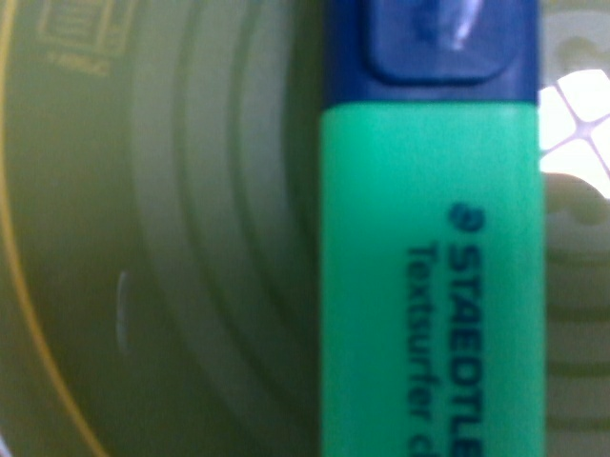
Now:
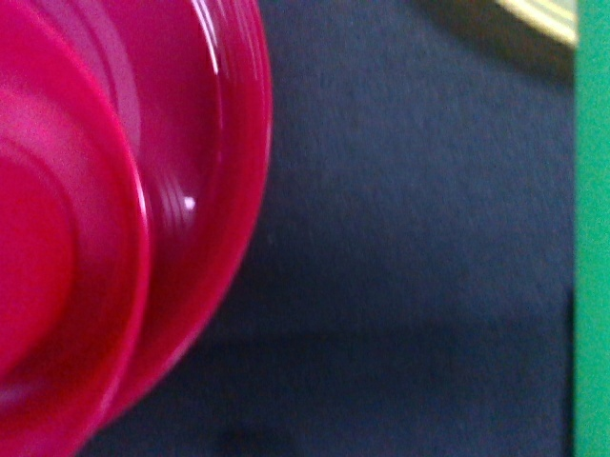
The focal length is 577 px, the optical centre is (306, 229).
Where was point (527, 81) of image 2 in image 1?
out of view
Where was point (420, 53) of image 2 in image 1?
out of view
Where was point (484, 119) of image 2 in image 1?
out of view
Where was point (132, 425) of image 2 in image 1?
out of view
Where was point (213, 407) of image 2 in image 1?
out of view
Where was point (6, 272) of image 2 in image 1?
out of view
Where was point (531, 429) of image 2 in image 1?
out of view
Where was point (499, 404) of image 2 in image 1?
out of view
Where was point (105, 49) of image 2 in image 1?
out of view
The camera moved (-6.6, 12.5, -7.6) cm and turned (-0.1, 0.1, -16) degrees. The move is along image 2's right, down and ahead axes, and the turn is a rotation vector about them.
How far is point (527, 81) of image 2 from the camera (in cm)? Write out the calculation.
In image 1: out of view, so can't triangulate
Depth: about 15.4 cm
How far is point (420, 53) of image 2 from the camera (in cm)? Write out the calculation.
In image 1: out of view, so can't triangulate
Depth: about 15.4 cm
